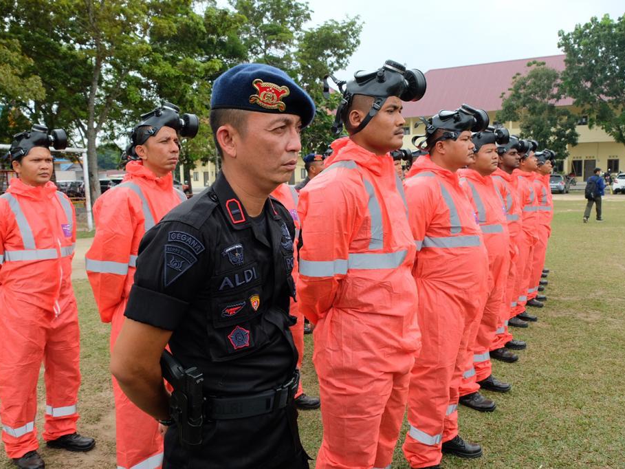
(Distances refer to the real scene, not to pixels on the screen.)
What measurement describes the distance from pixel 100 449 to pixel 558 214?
21436 millimetres

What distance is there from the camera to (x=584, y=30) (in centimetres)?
3736

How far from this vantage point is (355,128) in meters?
2.76

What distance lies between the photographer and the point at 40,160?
3.68 meters

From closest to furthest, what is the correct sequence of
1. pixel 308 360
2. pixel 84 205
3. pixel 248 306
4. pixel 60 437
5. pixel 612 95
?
1. pixel 248 306
2. pixel 60 437
3. pixel 308 360
4. pixel 84 205
5. pixel 612 95

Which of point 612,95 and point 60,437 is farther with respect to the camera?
point 612,95

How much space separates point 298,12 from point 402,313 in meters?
29.5

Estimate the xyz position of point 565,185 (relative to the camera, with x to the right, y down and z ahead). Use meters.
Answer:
(19.87, -3.86, 37.62)

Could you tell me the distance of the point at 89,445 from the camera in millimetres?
3636

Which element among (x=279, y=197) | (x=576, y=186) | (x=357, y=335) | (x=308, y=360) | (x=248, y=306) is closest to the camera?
(x=248, y=306)

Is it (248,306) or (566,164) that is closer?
(248,306)

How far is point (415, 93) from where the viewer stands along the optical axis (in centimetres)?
299

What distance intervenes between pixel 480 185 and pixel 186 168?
92.4 ft

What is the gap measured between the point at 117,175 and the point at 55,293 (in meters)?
49.0

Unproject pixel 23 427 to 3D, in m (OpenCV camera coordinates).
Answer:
(-2.09, 1.39, 3.38)

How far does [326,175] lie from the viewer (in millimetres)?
2596

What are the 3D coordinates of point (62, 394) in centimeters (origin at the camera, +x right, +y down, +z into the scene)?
(-195, 125, 366)

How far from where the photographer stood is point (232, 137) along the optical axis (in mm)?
1608

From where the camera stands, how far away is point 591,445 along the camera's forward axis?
11.8 feet

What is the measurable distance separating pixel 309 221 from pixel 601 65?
42.7m

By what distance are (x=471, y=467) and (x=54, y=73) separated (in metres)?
19.1

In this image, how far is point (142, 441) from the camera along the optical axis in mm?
2814

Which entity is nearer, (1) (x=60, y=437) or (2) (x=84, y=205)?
(1) (x=60, y=437)
